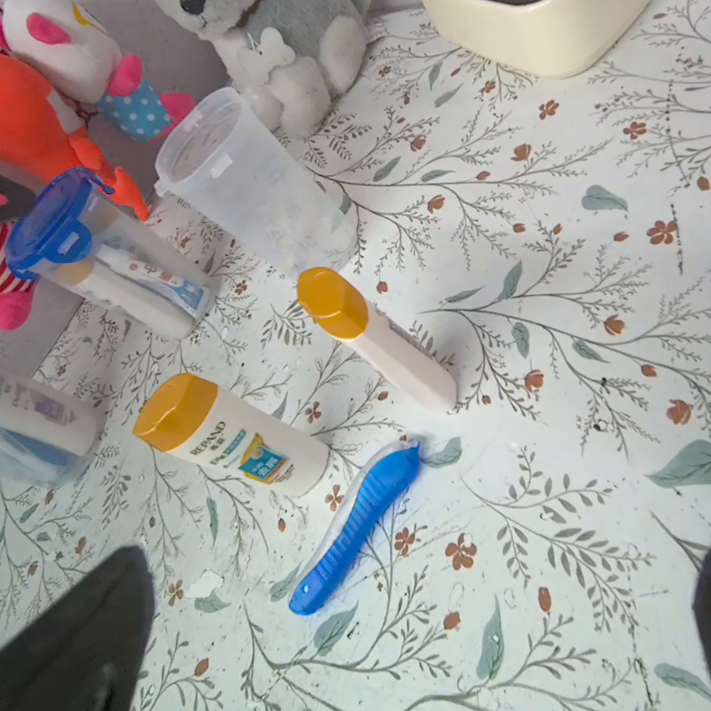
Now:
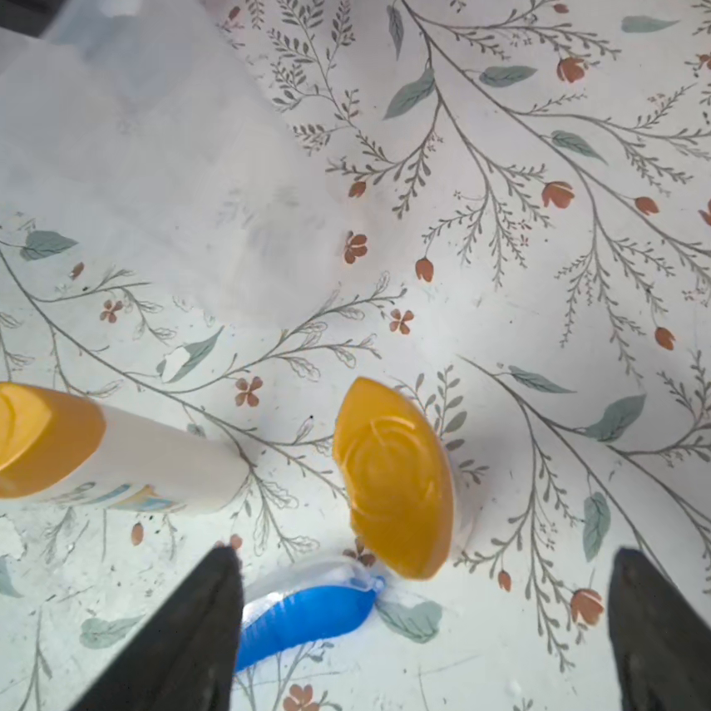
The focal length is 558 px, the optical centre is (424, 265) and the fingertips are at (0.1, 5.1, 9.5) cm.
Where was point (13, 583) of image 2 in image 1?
[223, 600]
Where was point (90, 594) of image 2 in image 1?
[268, 574]
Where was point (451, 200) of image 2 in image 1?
[382, 246]
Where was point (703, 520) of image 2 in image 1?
[576, 295]
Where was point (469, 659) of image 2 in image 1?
[484, 451]
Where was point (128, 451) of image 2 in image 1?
[234, 405]
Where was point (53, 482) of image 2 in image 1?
[199, 425]
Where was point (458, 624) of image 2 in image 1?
[471, 438]
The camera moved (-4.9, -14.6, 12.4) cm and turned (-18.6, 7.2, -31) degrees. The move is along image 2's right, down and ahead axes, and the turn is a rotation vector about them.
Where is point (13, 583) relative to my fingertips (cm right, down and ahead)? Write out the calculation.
Same point in image 1: (223, 600)
Lens distortion: small
Corrected for the turn = (223, 600) rotated by (18.6, -7.2, 31) degrees = (70, 251)
Shift in y = 251 - 583 = -332 px
Pixels from centre = 251 - 265 = -14 px
Depth = (focal length · move down - pixels from centre · move ahead) / shift = (558 · (-14.6) - (-14) · 12.4) / (-332) = (-8146.8 - (-173.6)) / (-332) = -7973.2 / (-332) = 24.0 cm
Right of the camera ≈ -17.7 cm
Down from the camera ≈ 12.8 cm
From the fingertips = (right, down, depth) - fingertips = (-17.7, 12.8, 24.0) - (0.1, 5.1, 9.5) = (-17.8, 7.7, 14.5) cm
Between the fingers? no
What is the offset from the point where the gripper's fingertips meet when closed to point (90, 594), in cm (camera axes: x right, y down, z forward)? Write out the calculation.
Same point in image 1: (268, 574)
Lens distortion: small
Corrected for the turn = (268, 574) rotated by (18.6, -7.2, 31) degrees = (122, 252)
Shift in y = 252 - 594 = -342 px
Pixels from centre = 252 - 265 = -13 px
Depth = (focal length · move down - pixels from centre · move ahead) / shift = (558 · (-14.6) - (-13) · 12.4) / (-342) = (-8146.8 - (-161.2)) / (-342) = -7985.6 / (-342) = 23.3 cm
Right of the camera ≈ -14.0 cm
Down from the camera ≈ 12.8 cm
From the fingertips = (right, down, depth) - fingertips = (-14.0, 12.8, 23.3) - (0.1, 5.1, 9.5) = (-14.1, 7.7, 13.8) cm
Between the fingers? no
